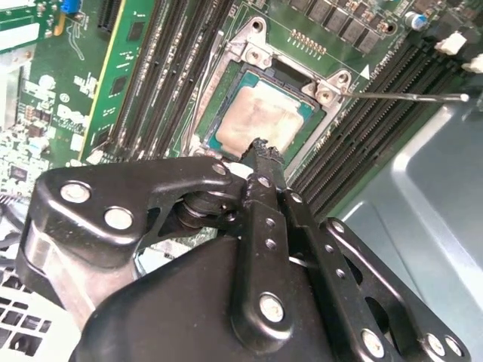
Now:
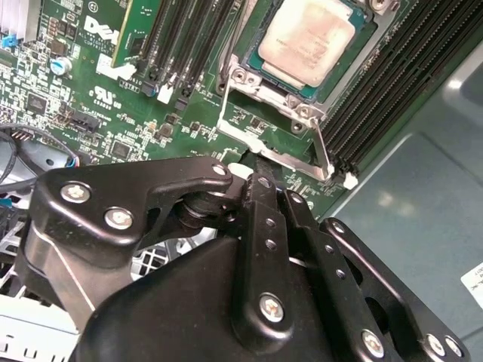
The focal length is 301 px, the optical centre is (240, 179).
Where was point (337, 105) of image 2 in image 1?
[295, 176]
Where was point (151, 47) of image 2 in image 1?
[119, 130]
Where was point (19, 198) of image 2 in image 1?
[6, 247]
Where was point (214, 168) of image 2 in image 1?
on the gripper
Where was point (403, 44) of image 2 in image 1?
[350, 129]
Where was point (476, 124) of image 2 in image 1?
[412, 209]
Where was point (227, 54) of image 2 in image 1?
[188, 136]
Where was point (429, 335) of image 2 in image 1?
on the gripper
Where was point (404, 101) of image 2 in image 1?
[356, 173]
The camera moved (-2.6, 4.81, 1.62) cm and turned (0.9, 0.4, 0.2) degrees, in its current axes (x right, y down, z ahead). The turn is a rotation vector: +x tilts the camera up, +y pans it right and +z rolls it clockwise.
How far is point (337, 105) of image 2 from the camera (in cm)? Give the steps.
Same point in image 1: (295, 176)
Lens distortion: small
Corrected for the turn = (295, 176) rotated by (-0.9, -0.4, -0.2) degrees = (293, 181)
Shift in y = 181 − 105 = 76 px
Pixels from centre = 181 − 179 = 2 px
Depth = (focal length × move down − pixels from centre × move ahead) / shift = (301 × 4.81 − 2 × 1.62) / 76 = (1447.81 − 3.24) / 76 = 1444.57 / 76 = 19.0 cm
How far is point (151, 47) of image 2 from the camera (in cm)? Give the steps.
Same point in image 1: (119, 130)
Lens distortion: small
Corrected for the turn = (119, 130) rotated by (-0.9, -0.4, -0.2) degrees = (117, 135)
Shift in y = 135 − 47 = 88 px
Pixels from centre = 135 − 179 = -44 px
Depth = (focal length × move down − pixels from centre × move ahead) / shift = (301 × 4.81 − (-44) × 1.62) / 88 = (1447.81 − (-71.28)) / 88 = 1519.09 / 88 = 17.3 cm
